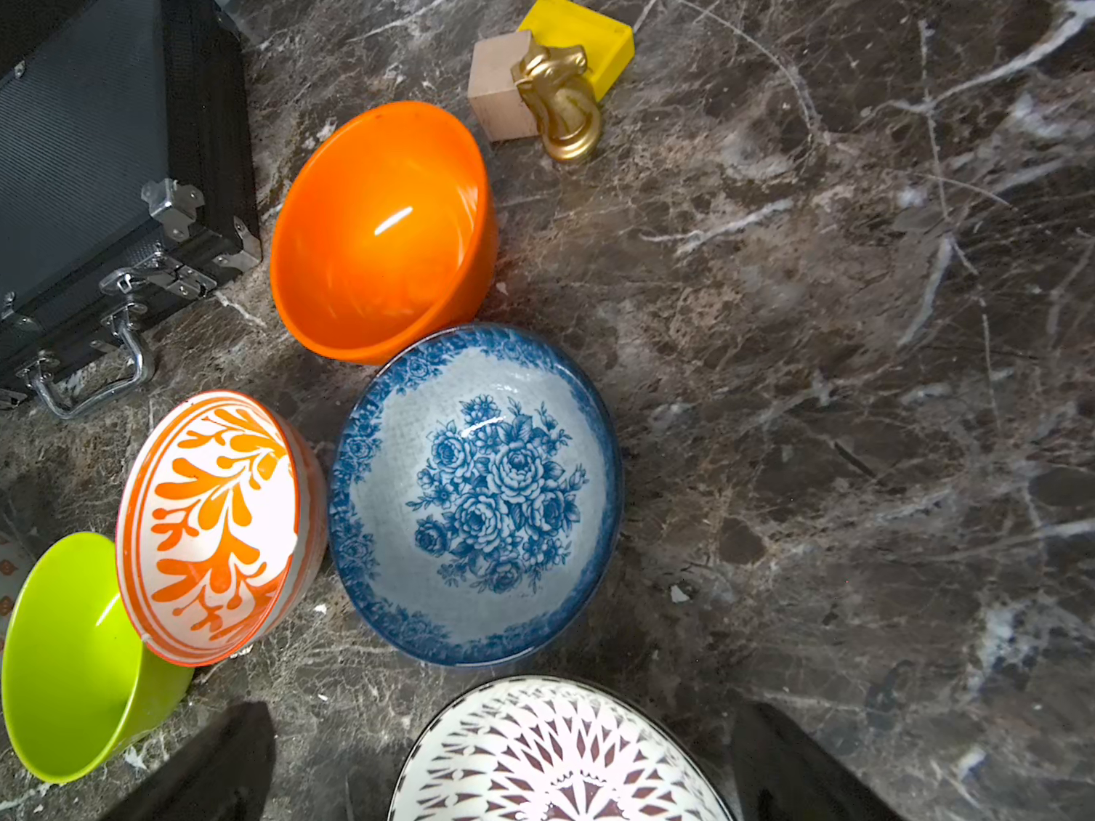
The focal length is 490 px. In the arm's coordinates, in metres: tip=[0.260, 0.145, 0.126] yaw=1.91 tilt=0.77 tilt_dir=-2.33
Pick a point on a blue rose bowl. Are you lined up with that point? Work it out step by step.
Blue rose bowl: pixel (477, 492)
Spot straight below the gripper: (615, 634)
Gap right in the picture ~ -0.057 m
Gap up in the picture ~ 0.055 m
Picture right, in the arm's axes = (cos(yaw), sin(yaw)) = (cos(1.91), sin(1.91)) = (-0.333, 0.943)
Picture up, in the arm's axes = (-sin(yaw), cos(yaw)) = (-0.943, -0.333)
Move = gap right * picture right + gap up * picture up = -0.057 * (-0.333, 0.943) + 0.055 * (-0.943, -0.333) = (-0.033, -0.072) m
Target = tip + move = (0.260, 0.145) + (-0.033, -0.072) = (0.227, 0.073) m
Distance to move = sqrt((-0.033)**2 + (-0.072)**2) = 0.079 m
Lined up (within 0.02 m)? 0.079 >= 0.02, so no
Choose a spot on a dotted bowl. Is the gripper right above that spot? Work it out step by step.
Dotted bowl: pixel (559, 780)
Spot straight below the gripper: (615, 634)
Gap right in the picture ~ -0.020 m
Gap up in the picture ~ -0.049 m
Picture right, in the arm's axes = (cos(yaw), sin(yaw)) = (cos(1.91), sin(1.91)) = (-0.333, 0.943)
Picture up, in the arm's axes = (-sin(yaw), cos(yaw)) = (-0.943, -0.333)
Move = gap right * picture right + gap up * picture up = -0.020 * (-0.333, 0.943) + (-0.049) * (-0.943, -0.333) = (0.053, -0.003) m
Target = tip + move = (0.260, 0.145) + (0.053, -0.003) = (0.313, 0.142) m
Distance to move = sqrt(0.053**2 + (-0.003)**2) = 0.053 m
Lined up (within 0.02 m)? 0.053 >= 0.02, so no
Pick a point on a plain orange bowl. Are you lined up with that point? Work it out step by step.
Plain orange bowl: pixel (378, 231)
Spot straight below the gripper: (615, 634)
Gap right in the picture ~ -0.104 m
Gap up in the picture ~ 0.180 m
Picture right, in the arm's axes = (cos(yaw), sin(yaw)) = (cos(1.91), sin(1.91)) = (-0.333, 0.943)
Picture up, in the arm's axes = (-sin(yaw), cos(yaw)) = (-0.943, -0.333)
Move = gap right * picture right + gap up * picture up = -0.104 * (-0.333, 0.943) + 0.180 * (-0.943, -0.333) = (-0.135, -0.158) m
Target = tip + move = (0.260, 0.145) + (-0.135, -0.158) = (0.125, -0.013) m
Distance to move = sqrt((-0.135)**2 + (-0.158)**2) = 0.208 m
Lined up (within 0.02 m)? 0.208 >= 0.02, so no
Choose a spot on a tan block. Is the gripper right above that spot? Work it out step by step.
Tan block: pixel (498, 85)
Spot straight below the gripper: (615, 634)
Gap right in the picture ~ -0.039 m
Gap up in the picture ~ 0.236 m
Picture right, in the arm's axes = (cos(yaw), sin(yaw)) = (cos(1.91), sin(1.91)) = (-0.333, 0.943)
Picture up, in the arm's axes = (-sin(yaw), cos(yaw)) = (-0.943, -0.333)
Move = gap right * picture right + gap up * picture up = -0.039 * (-0.333, 0.943) + 0.236 * (-0.943, -0.333) = (-0.210, -0.115) m
Target = tip + move = (0.260, 0.145) + (-0.210, -0.115) = (0.050, 0.030) m
Distance to move = sqrt((-0.210)**2 + (-0.115)**2) = 0.239 m
Lined up (within 0.02 m)? 0.239 >= 0.02, so no
